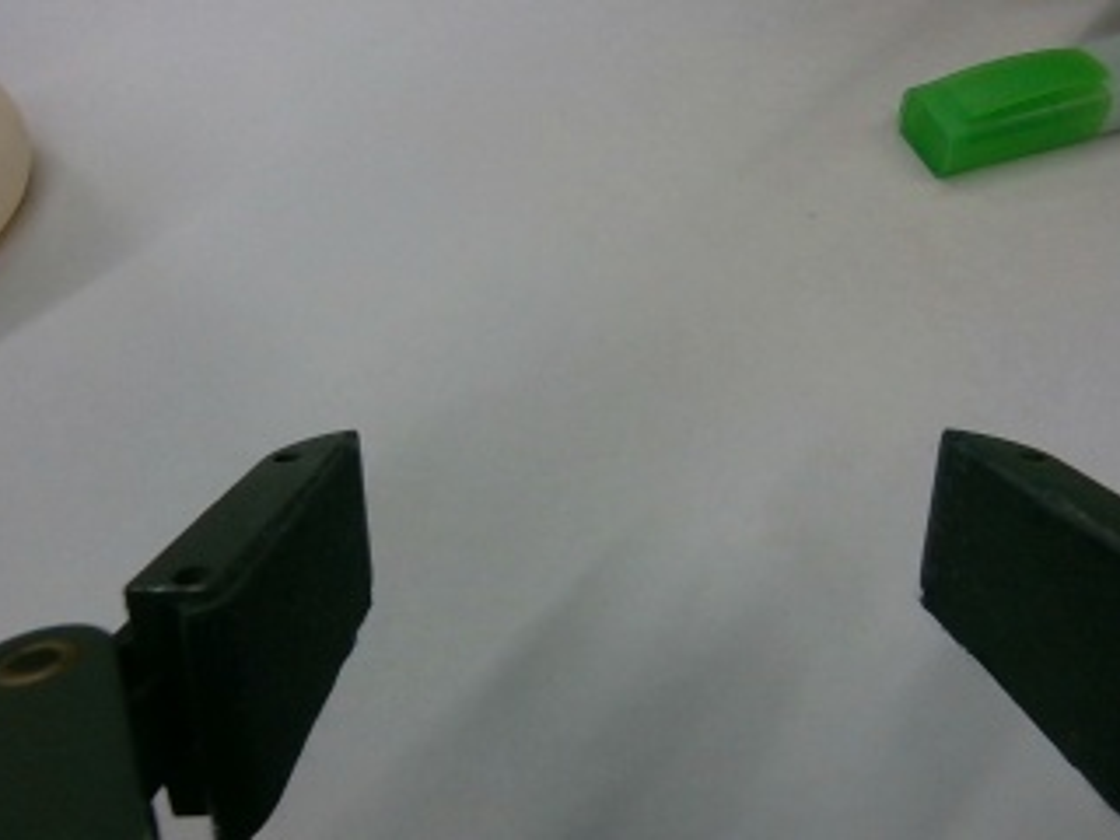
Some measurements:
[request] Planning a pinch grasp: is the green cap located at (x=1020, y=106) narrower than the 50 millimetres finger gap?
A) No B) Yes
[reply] B
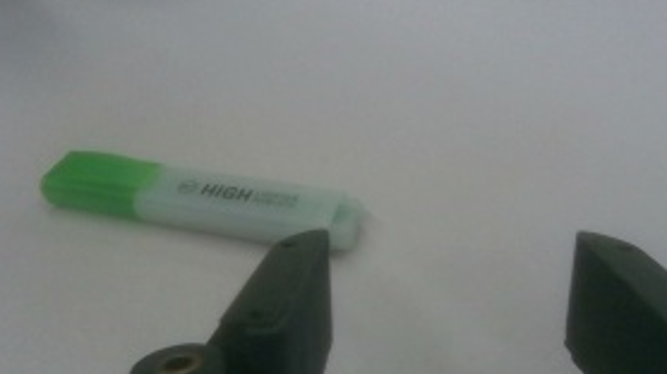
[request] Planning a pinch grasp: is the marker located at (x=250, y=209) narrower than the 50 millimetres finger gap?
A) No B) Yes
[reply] B
